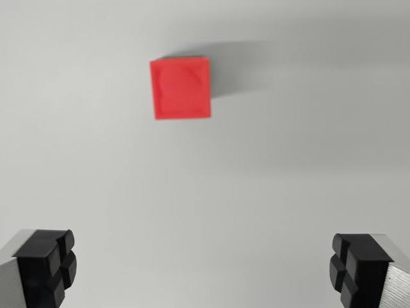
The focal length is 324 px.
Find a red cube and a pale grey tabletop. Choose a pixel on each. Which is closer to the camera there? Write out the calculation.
Red cube: at (181, 88), depth ≈ 30.4 cm
Pale grey tabletop: at (205, 193), depth ≈ 45.2 cm
Depths: 30.4 < 45.2
Answer: red cube
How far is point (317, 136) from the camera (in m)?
0.428
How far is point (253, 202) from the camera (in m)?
0.458
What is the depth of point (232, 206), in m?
0.460
